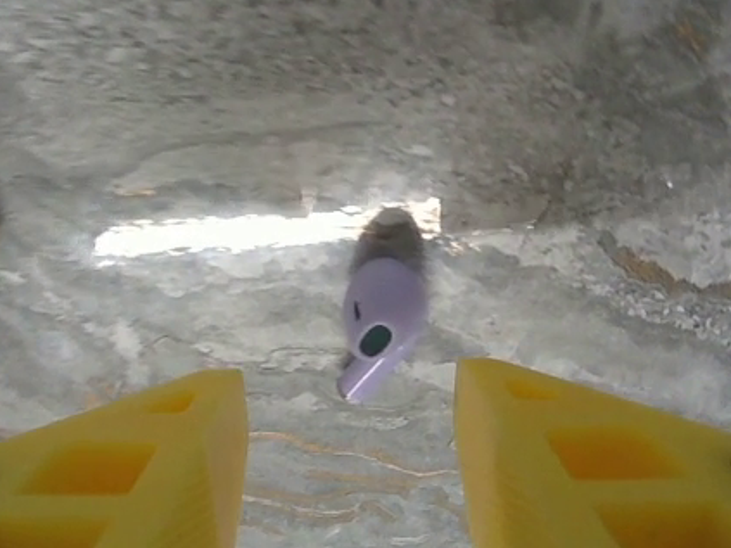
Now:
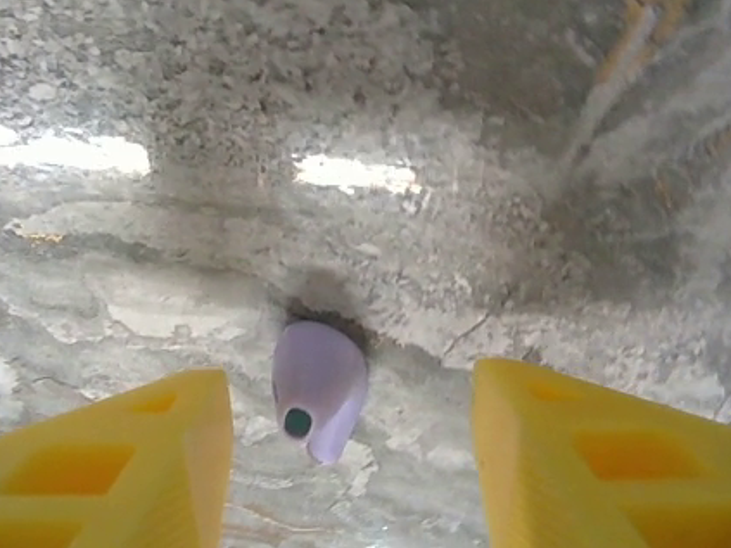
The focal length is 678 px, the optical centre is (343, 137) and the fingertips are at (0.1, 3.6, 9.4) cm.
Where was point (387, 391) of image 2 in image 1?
[474, 302]
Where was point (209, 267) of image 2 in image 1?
[284, 196]
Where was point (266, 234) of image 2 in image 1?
[327, 153]
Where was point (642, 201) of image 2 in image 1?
[668, 49]
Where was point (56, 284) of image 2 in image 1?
[157, 238]
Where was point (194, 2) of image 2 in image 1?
out of view
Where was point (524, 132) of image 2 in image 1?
[534, 2]
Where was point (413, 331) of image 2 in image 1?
[483, 230]
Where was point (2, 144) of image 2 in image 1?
[93, 110]
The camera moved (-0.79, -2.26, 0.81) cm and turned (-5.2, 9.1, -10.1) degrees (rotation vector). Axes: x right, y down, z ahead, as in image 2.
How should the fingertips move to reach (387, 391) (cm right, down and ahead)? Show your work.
In image 1: (474, 302)
Lens distortion: small
Corrected for the turn = (474, 302) rotated by (5.2, -9.1, 10.1) degrees = (339, 247)
Disparity in y = 247 - 391 = -144 px
Pixels from centre = 247 - 137 = 110 px
Depth = (focal length · move down - pixels from centre · move ahead) / disparity = (678 · (-2.26) - 110 · 0.81) / (-144) = (-1532.28 - 89.1) / (-144) = -1621.38 / (-144) = 11.3 cm
Right of the camera = (x - centre x) · depth / focal length = (387 - 343) · 11.3 / 678 = 0.7 cm
Down from the camera = (y - centre y) · depth / focal length = (391 - 137) · 11.3 / 678 = 4.2 cm
From the fingertips = (right, down, depth) - fingertips = (0.7, 4.2, 11.3) - (0.1, 3.6, 9.4) = (0.6, 0.6, 1.9) cm
Between the fingers? maybe
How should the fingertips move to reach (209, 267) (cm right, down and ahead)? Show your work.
In image 1: (284, 196)
Lens distortion: small
Corrected for the turn = (284, 196) rotated by (5.2, -9.1, 10.1) degrees = (170, 114)
Disparity in y = 114 - 267 = -153 px
Pixels from centre = 114 - 137 = -23 px
Depth = (focal length · move down - pixels from centre · move ahead) / disparity = (678 · (-2.26) - (-23) · 0.81) / (-153) = (-1532.28 - (-18.63)) / (-153) = -1513.65 / (-153) = 9.9 cm
Right of the camera = (x - centre x) · depth / focal length = (209 - 343) · 9.9 / 678 = -2.0 cm
Down from the camera = (y - centre y) · depth / focal length = (267 - 137) · 9.9 / 678 = 1.9 cm
From the fingertips = (right, down, depth) - fingertips = (-2.0, 1.9, 9.9) - (0.1, 3.6, 9.4) = (-2.1, -1.7, 0.5) cm
Between the fingers? maybe
